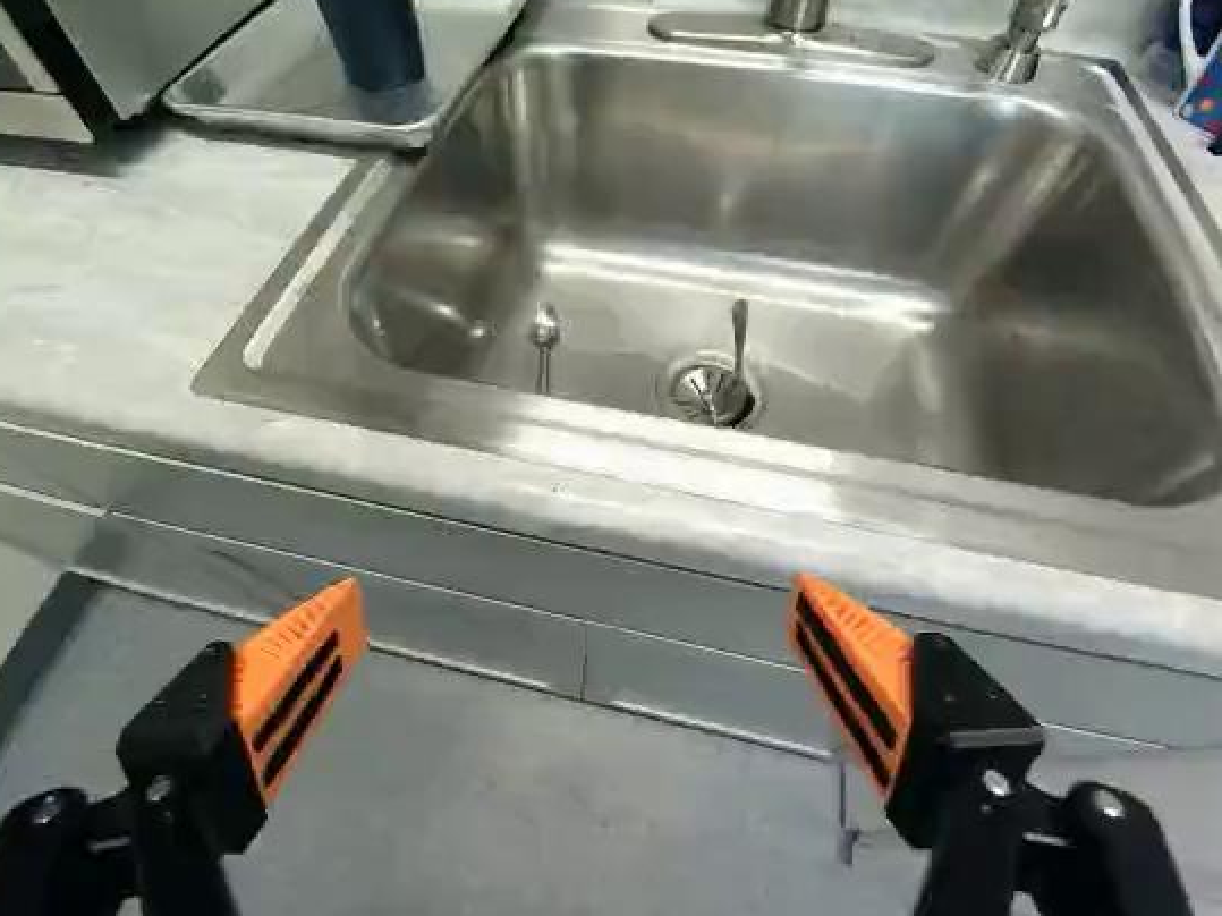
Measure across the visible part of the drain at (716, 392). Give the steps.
True span ≈ 8.8 cm
Edge pixels: (665, 392), (753, 392)
Span in the image = 753 - 665 = 88 px
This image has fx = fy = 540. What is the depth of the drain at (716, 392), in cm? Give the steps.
Depth = focal length × true span / span in the image = 540 × 8.8 / 88 = 54.0 cm
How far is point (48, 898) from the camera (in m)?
0.087
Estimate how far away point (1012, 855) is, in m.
0.092
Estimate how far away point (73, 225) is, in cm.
40.6
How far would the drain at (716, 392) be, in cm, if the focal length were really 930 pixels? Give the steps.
Depth = focal length × true span / span in the image = 930 × 8.8 / 88 = 93.0 cm
